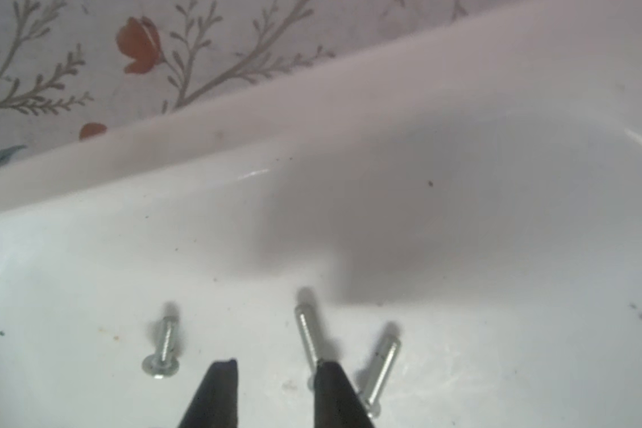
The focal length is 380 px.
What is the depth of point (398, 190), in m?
0.103
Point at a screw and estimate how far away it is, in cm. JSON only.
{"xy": [159, 365], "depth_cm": 13.2}
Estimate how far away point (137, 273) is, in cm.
12.7
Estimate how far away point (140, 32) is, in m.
0.117
